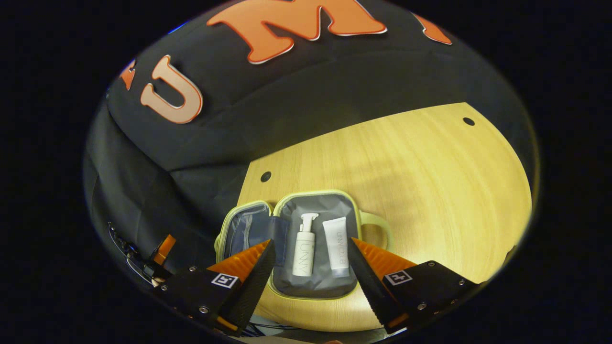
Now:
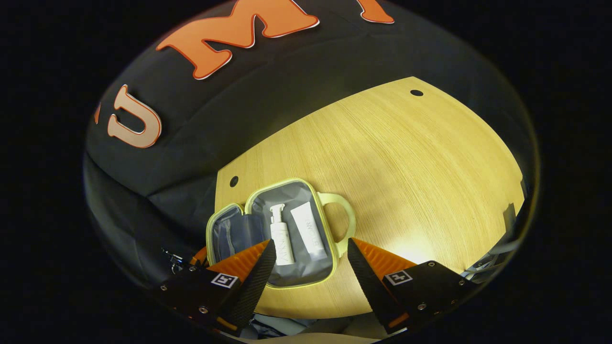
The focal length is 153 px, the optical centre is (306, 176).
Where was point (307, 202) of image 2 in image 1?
[342, 217]
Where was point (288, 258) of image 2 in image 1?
[307, 270]
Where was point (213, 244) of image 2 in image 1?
[226, 237]
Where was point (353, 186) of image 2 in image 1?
[393, 208]
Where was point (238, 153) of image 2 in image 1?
[277, 148]
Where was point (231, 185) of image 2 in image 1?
[262, 180]
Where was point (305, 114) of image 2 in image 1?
[356, 122]
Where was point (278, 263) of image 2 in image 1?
[295, 272]
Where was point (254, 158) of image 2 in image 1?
[293, 157]
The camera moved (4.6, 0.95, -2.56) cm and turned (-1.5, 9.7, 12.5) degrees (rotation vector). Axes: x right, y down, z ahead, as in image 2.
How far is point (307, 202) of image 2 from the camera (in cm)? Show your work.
In image 1: (342, 217)
Lens distortion: too large to triangulate
Estimated depth ≈ 36.4 cm
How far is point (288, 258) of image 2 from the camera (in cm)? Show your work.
In image 1: (307, 270)
Lens distortion: too large to triangulate
Estimated depth ≈ 31.4 cm
